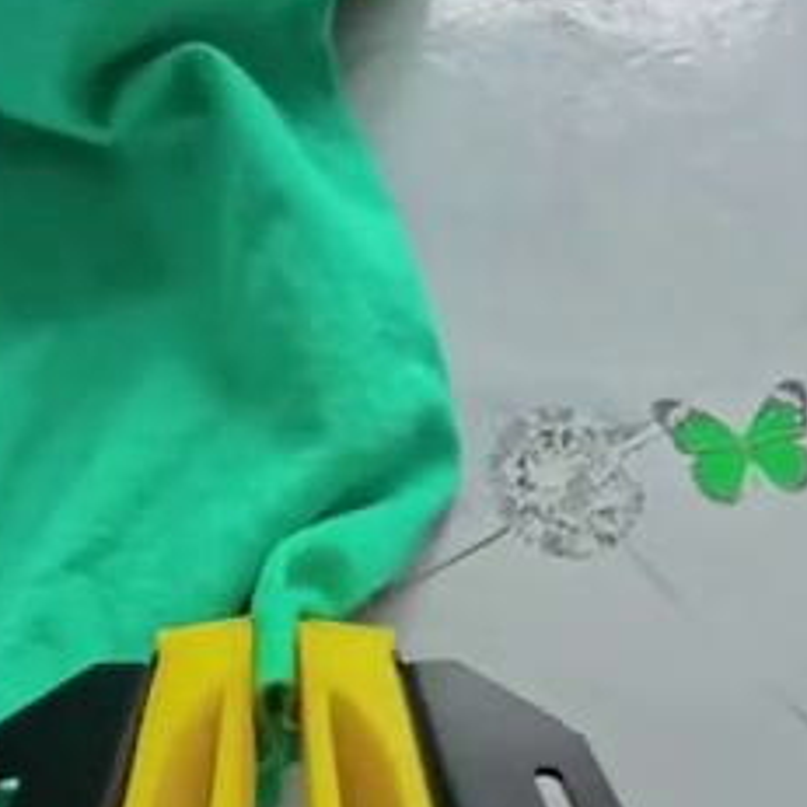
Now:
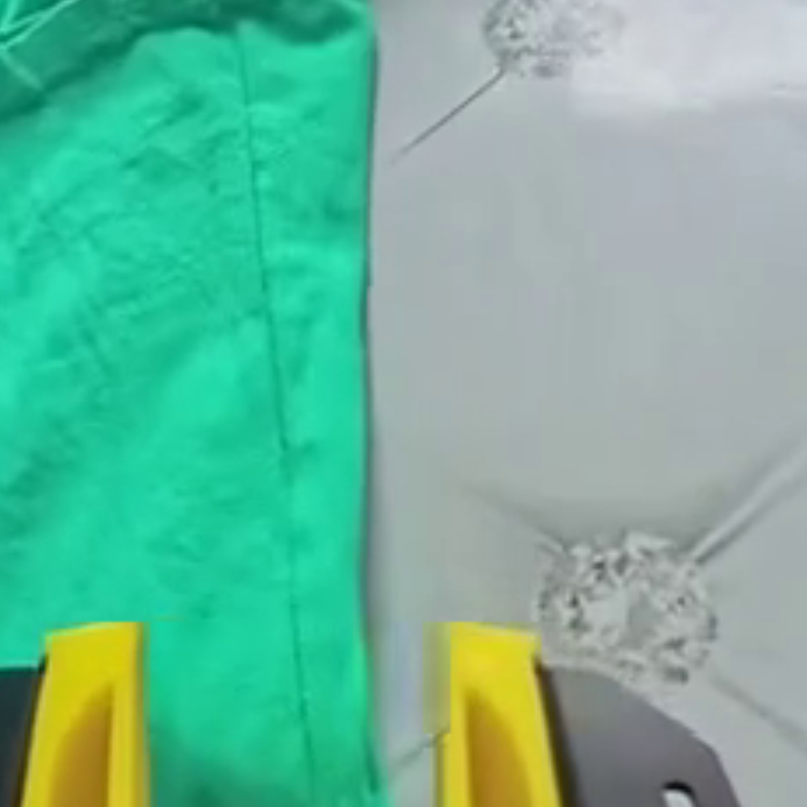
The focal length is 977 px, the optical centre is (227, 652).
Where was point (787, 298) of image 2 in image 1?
out of view
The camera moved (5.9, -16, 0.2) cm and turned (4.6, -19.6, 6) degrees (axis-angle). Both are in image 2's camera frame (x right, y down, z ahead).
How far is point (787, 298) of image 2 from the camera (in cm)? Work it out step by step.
Same point in image 1: out of view, so can't triangulate
Depth by eye ≈ 17.1 cm
